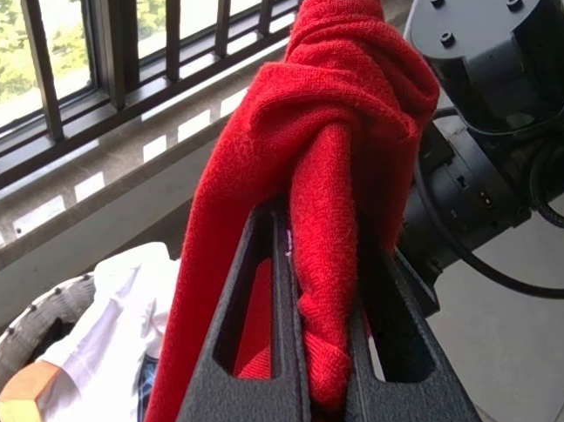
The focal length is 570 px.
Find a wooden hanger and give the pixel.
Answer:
[25, 407]

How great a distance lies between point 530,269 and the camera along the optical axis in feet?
4.47

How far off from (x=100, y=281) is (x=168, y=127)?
418 millimetres

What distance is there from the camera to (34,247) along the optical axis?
90.2cm

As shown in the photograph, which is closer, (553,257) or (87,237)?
(87,237)

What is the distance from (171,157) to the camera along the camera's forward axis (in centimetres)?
105.6

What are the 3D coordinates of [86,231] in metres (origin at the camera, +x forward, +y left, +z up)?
(0.992, 0.349, -0.038)

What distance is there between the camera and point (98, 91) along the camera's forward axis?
1025 millimetres

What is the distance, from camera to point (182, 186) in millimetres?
1172

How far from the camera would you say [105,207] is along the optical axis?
99.1 centimetres

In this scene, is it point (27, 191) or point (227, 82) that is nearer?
point (27, 191)

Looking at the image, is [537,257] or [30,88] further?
[537,257]

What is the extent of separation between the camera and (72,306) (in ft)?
2.52

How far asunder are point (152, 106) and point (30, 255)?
0.35m

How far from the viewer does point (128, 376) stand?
68.4 cm

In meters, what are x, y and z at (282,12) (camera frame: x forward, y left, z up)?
(1.297, 0.002, 0.448)

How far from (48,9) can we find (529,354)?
3.701ft

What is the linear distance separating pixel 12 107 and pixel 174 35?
308mm
